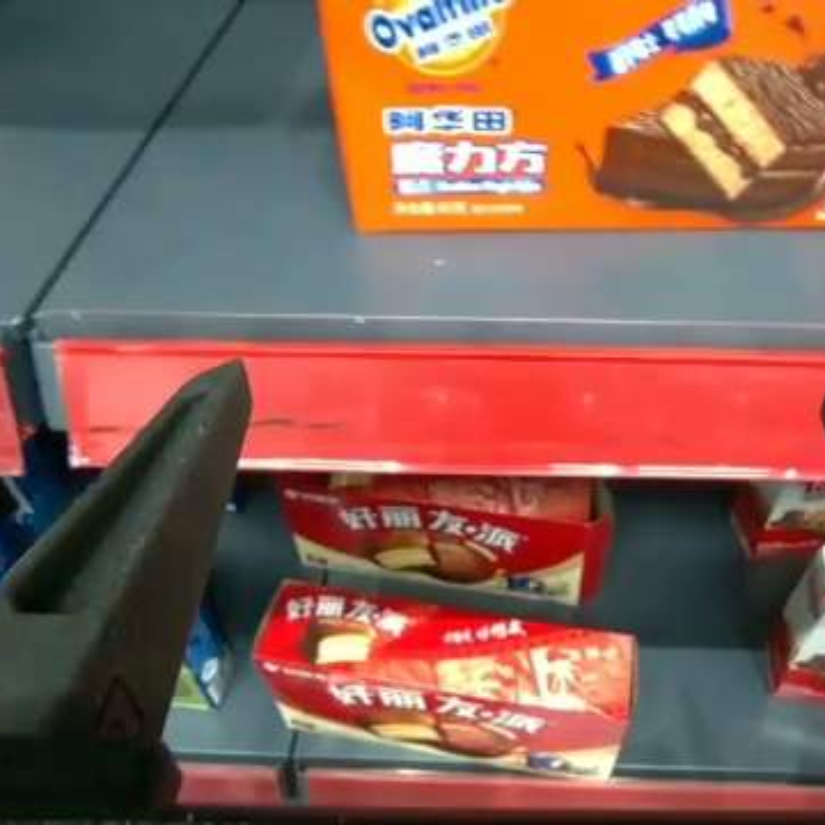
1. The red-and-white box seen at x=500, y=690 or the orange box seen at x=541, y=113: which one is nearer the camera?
That's the orange box.
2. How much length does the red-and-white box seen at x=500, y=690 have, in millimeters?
Maybe 243 mm.
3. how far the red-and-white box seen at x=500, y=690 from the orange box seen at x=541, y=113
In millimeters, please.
Looks like 358 mm.
